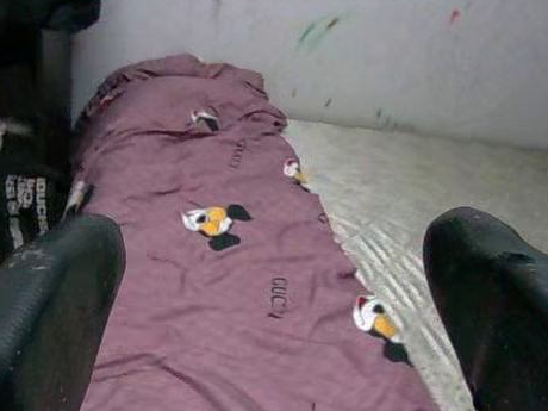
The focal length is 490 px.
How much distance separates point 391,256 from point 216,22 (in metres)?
0.832

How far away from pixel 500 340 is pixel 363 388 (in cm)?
53.7

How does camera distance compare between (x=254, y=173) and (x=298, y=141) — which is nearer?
(x=254, y=173)

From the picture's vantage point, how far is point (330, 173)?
1.195 metres

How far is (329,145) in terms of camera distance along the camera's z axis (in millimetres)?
1370

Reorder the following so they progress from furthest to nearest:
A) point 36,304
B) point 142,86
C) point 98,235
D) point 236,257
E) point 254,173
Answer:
point 142,86 → point 254,173 → point 236,257 → point 98,235 → point 36,304

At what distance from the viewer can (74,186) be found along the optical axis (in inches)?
39.06

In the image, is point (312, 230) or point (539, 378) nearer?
point (539, 378)

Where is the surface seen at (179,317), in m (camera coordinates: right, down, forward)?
(-0.122, 0.144, 0.612)

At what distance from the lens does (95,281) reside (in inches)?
3.39

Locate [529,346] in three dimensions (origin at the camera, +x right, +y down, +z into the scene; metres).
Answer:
(0.036, 0.020, 0.070)

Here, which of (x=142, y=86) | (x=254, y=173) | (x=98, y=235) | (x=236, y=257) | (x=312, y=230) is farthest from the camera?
(x=142, y=86)

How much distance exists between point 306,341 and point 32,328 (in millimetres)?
591

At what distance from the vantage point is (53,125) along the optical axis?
1075mm

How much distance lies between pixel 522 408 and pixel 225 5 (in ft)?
4.566

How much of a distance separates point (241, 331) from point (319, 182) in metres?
0.576

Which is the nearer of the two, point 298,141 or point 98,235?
point 98,235

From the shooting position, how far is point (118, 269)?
101mm

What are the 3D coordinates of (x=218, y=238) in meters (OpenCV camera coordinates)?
(-0.092, 0.056, 0.796)

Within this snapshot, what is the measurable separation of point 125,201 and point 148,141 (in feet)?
0.760

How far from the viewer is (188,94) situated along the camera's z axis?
1.217m

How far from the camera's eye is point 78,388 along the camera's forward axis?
0.079m

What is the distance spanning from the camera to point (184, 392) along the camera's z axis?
0.508m
